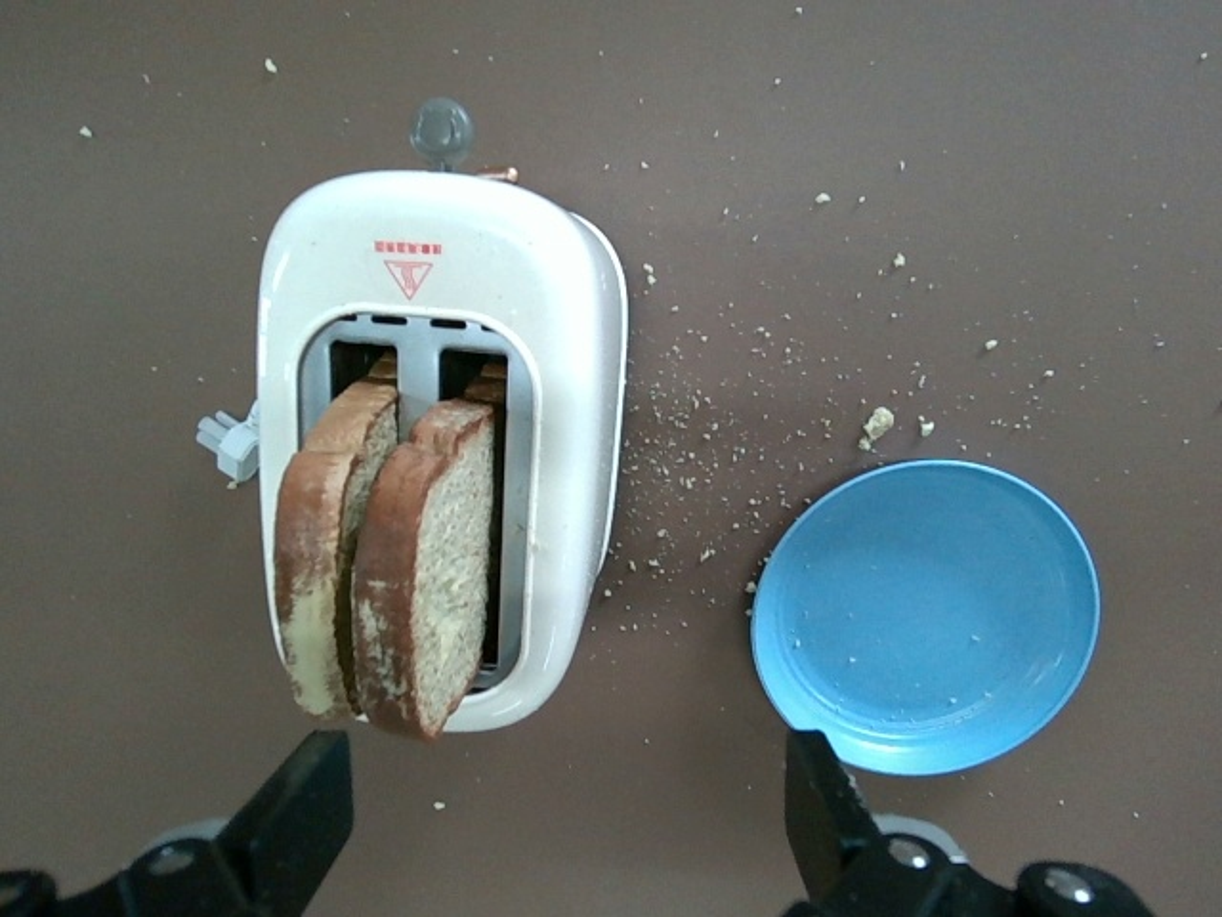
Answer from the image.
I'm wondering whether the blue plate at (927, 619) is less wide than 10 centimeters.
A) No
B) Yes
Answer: A
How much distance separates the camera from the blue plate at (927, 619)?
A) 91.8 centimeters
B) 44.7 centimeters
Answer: B
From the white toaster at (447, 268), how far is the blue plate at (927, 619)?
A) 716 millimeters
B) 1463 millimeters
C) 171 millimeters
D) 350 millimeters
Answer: D
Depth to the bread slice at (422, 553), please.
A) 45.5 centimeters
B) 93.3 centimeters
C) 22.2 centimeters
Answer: C
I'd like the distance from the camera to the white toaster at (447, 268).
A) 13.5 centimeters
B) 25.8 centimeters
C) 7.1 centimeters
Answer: B
